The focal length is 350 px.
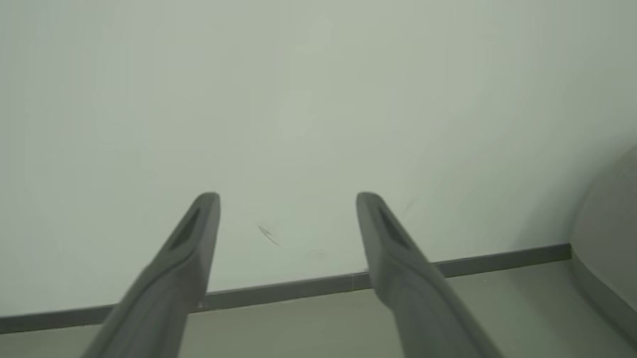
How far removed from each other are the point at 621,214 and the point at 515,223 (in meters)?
0.179

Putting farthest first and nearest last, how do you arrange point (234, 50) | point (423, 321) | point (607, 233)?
point (607, 233)
point (234, 50)
point (423, 321)

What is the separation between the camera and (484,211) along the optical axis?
0.677 meters

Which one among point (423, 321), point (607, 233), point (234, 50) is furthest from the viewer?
point (607, 233)

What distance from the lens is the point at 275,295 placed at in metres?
0.700

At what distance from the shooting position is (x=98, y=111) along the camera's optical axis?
0.468 meters

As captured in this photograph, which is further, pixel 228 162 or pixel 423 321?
pixel 228 162

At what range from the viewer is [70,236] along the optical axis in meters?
0.574

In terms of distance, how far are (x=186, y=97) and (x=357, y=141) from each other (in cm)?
26.7

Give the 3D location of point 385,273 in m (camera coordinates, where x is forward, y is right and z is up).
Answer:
(0.089, 0.017, -0.024)

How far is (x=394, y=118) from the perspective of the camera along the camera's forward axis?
0.542 m

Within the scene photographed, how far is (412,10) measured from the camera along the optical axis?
0.457 meters

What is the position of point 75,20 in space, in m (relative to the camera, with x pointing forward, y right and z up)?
(0.401, -0.308, 0.200)

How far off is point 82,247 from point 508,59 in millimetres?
763

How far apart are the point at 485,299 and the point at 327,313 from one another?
0.303 m

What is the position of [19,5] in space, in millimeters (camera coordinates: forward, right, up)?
(380, -370, 215)

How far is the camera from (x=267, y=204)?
59.6 cm

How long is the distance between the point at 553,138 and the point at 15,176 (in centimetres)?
88.3

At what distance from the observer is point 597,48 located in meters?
0.528

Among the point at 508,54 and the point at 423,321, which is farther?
the point at 508,54

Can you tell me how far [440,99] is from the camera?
0.536m

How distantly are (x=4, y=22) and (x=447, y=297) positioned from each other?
0.571m
